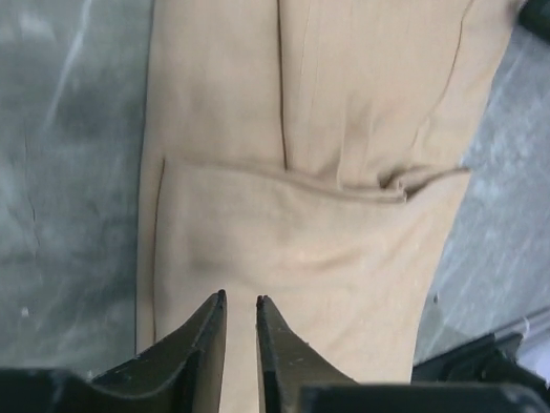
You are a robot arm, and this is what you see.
How far ahead of your fingertips is the tan cloth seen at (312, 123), counting only the way the gripper faces?
Answer:
3.5 inches
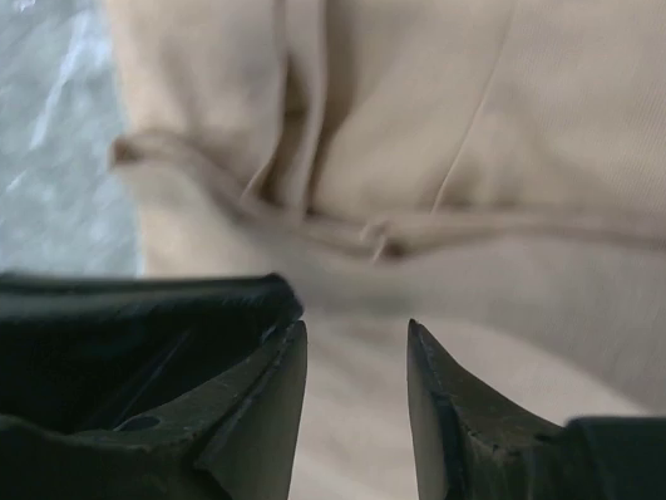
How far ahead of your fingertips is the tan cloth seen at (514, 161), counting only the way the gripper faces?
Answer:
1.4 inches
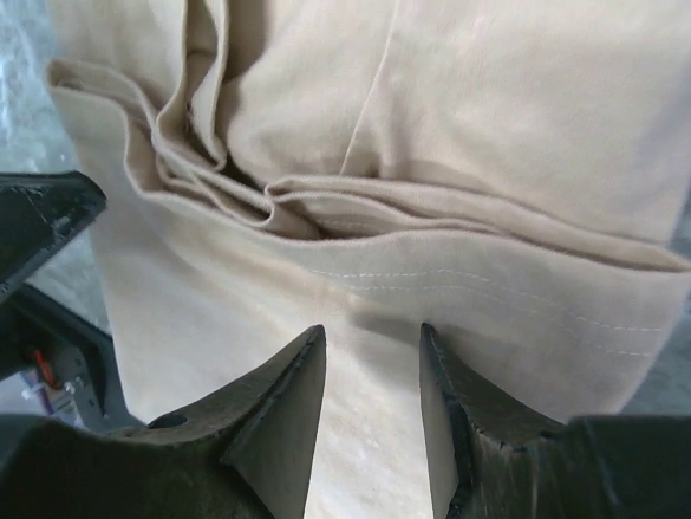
How far ahead of your fingertips is the tan cloth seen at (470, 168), counting only the way the gripper faces?
Answer:
0.8 inches
